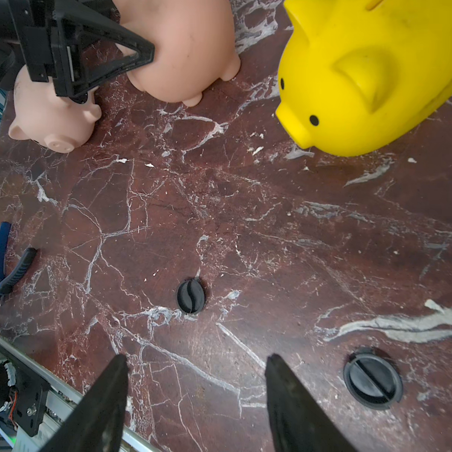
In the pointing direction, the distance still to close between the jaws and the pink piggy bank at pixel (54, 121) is 289 mm.
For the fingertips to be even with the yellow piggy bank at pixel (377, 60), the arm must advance 84 mm.
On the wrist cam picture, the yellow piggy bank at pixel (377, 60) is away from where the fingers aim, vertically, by 99 mm up.
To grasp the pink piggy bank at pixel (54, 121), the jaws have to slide left.
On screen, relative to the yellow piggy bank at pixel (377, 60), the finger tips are lower.
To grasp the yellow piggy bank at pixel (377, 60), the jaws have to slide right.
